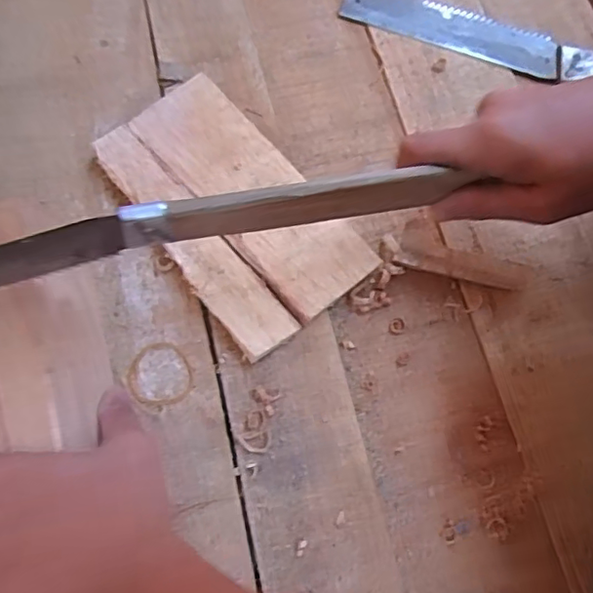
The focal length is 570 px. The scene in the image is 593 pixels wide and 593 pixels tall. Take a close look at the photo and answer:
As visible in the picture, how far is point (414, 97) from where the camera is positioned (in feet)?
1.33

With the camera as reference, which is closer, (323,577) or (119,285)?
(323,577)

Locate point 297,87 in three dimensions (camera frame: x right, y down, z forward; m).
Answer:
(0.001, -0.151, 0.410)

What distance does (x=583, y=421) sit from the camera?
330 millimetres

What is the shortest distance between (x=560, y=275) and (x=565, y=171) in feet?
0.38

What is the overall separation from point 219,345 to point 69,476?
0.403 feet

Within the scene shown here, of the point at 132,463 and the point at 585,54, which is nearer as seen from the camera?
the point at 132,463

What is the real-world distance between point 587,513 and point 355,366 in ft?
0.49

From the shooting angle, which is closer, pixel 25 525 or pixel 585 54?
pixel 25 525

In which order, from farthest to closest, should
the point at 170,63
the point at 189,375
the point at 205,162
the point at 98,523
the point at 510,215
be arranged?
the point at 170,63, the point at 205,162, the point at 189,375, the point at 510,215, the point at 98,523

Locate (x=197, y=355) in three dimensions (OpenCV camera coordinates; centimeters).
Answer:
(-5.7, 3.4, 32.7)

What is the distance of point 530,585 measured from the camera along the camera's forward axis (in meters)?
0.30

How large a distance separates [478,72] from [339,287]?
0.675 feet

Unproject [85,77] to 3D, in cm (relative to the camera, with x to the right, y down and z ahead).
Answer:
(-14.8, -15.3, 39.9)

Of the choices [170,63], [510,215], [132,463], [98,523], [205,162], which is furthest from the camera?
[170,63]

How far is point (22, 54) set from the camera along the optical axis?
0.41 m

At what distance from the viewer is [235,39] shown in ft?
1.37

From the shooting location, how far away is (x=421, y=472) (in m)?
0.32

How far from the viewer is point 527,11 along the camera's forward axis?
44.4cm

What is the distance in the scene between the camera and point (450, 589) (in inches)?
11.67

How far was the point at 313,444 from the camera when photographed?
317 millimetres

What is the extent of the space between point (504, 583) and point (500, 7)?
40.4 cm

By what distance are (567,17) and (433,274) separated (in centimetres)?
25.4
